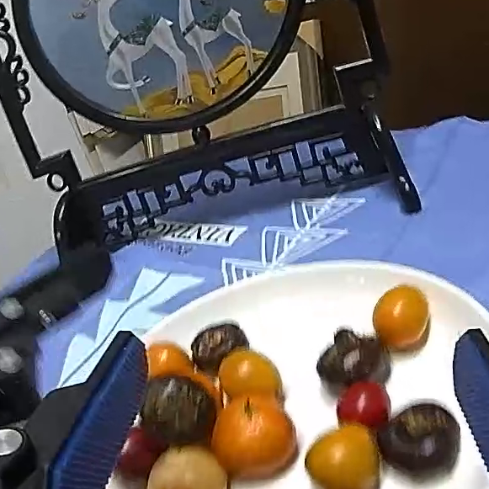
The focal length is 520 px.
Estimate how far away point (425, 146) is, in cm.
59.6
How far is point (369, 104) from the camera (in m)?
0.510
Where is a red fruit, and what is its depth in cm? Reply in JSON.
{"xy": [366, 403], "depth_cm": 25.4}
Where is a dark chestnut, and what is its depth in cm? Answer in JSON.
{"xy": [422, 441], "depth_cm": 22.2}
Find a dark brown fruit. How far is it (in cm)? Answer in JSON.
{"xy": [179, 411], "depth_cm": 24.2}
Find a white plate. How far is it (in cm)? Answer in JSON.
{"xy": [291, 312], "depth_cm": 36.5}
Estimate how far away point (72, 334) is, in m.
0.438
